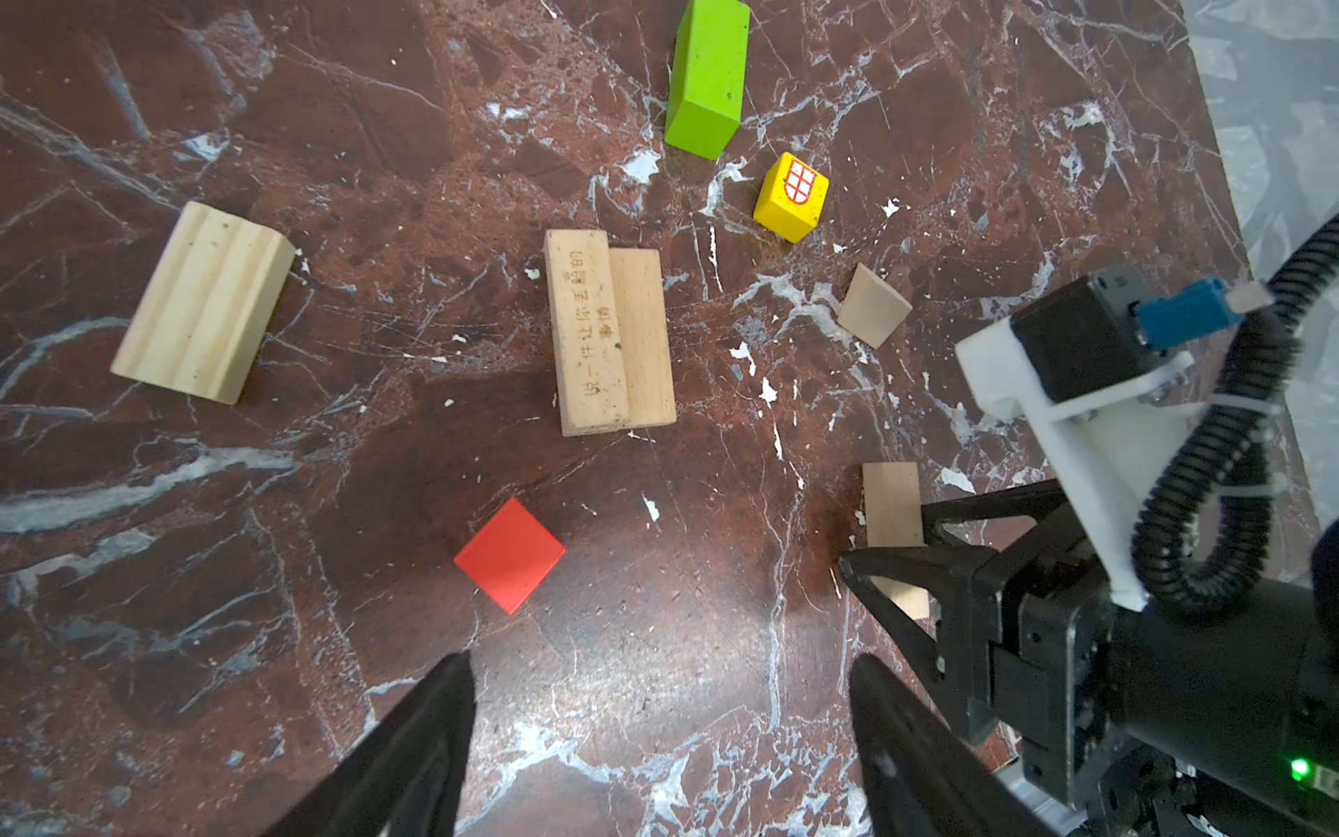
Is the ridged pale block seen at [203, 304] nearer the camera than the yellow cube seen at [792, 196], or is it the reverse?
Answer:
ridged pale block
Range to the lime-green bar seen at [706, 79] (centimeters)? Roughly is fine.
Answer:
22
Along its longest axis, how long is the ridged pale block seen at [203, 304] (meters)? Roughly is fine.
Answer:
0.06
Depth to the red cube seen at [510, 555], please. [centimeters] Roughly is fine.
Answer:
18
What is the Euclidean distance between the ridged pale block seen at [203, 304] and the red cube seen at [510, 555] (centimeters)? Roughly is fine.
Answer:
13
